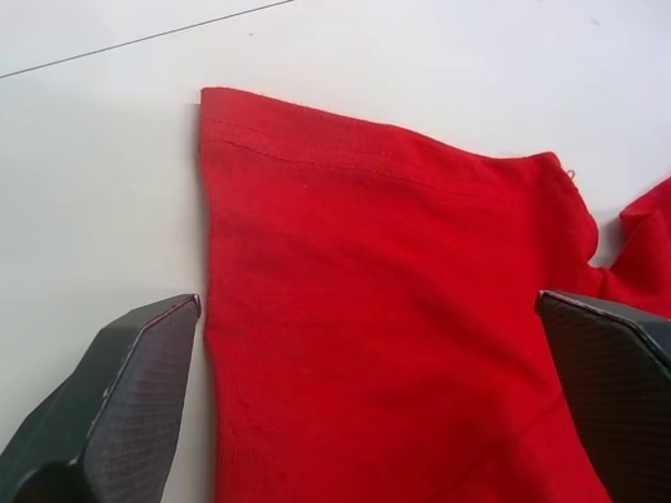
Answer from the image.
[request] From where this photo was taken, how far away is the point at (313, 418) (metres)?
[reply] ~0.10 meters
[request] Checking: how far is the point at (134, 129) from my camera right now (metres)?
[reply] ~0.13 meters
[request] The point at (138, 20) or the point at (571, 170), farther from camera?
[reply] the point at (571, 170)
